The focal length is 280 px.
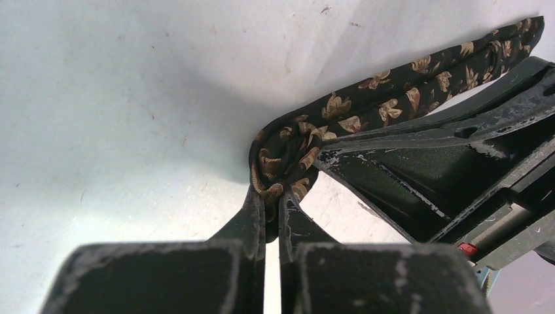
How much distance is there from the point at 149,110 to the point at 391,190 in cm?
13.1

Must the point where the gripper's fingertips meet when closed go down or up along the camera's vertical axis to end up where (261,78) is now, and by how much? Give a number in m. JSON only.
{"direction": "up", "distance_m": 0.062}

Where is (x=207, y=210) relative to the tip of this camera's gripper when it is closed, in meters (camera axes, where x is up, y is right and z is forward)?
(-0.014, -0.040, 0.016)

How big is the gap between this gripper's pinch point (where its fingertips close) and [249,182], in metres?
0.034

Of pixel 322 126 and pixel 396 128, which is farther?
pixel 322 126

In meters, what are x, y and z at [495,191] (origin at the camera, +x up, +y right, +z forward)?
(-0.015, 0.096, 0.124)

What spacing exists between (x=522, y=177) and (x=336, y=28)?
0.131m

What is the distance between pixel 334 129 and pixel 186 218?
0.103 meters

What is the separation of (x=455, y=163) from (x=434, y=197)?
2.1cm

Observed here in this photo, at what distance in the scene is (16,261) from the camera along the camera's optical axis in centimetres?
11.3

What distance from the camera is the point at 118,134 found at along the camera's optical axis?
121 mm

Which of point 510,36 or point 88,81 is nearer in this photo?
point 88,81

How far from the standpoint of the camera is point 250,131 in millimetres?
166

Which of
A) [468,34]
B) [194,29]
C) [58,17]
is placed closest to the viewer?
[58,17]

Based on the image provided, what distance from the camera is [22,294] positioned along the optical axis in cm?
11.8

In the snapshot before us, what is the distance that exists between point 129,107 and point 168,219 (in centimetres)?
6.3

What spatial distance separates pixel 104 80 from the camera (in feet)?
0.366

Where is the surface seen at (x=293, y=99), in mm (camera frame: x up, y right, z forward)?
(37, 9, 179)

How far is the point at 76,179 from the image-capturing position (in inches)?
4.60

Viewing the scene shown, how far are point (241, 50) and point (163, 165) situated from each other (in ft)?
0.233

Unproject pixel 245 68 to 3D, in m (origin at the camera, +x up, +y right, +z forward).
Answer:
(0.048, -0.018, 0.150)

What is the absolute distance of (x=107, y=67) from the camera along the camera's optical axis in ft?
0.364

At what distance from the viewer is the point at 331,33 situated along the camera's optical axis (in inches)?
7.15

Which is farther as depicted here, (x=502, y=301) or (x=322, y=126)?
(x=502, y=301)

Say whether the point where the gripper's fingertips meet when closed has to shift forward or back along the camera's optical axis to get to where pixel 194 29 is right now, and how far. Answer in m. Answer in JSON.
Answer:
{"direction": "back", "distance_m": 0.022}

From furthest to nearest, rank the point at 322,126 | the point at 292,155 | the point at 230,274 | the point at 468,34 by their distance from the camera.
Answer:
the point at 468,34 > the point at 322,126 > the point at 292,155 > the point at 230,274

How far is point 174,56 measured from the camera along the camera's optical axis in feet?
0.411
